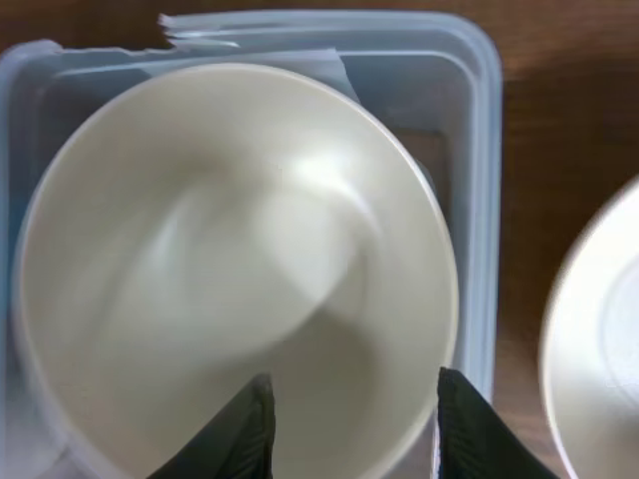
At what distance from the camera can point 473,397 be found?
75mm

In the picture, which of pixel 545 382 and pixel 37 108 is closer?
pixel 545 382

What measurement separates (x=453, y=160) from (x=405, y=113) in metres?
0.033

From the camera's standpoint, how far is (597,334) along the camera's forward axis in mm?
199

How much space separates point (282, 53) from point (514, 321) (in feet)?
0.540

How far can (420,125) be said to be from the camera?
21.6 cm

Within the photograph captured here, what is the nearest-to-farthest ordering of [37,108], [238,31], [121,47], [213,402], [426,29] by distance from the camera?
1. [426,29]
2. [238,31]
3. [37,108]
4. [213,402]
5. [121,47]

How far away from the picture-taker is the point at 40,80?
182mm

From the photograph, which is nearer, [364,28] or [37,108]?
[364,28]

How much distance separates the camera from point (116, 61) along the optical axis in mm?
181

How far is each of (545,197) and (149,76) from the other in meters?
0.189

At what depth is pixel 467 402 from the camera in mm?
73

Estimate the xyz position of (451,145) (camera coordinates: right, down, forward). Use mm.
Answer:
(66, -47, 212)

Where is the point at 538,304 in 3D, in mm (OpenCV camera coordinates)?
(109, 32, 207)

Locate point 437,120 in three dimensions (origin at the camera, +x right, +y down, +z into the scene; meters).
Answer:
(0.058, -0.058, 0.207)

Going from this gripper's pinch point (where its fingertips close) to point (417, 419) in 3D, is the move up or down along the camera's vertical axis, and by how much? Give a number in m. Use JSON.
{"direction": "down", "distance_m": 0.032}

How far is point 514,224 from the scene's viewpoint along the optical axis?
8.27 inches

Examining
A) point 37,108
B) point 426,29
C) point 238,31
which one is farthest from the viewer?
point 37,108

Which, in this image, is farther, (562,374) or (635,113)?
(635,113)

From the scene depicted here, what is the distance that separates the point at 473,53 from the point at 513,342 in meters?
0.143

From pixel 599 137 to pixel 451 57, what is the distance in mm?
108

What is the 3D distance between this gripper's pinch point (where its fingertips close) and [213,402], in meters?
0.143

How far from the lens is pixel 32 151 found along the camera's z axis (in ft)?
0.605

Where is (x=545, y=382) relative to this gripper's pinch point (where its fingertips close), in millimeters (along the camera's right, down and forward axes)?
(77, 17, 57)

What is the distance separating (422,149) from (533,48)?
0.072 m

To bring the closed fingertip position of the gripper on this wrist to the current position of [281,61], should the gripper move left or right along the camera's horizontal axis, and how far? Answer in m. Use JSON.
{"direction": "left", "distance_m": 0.020}

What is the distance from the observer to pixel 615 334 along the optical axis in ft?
0.648
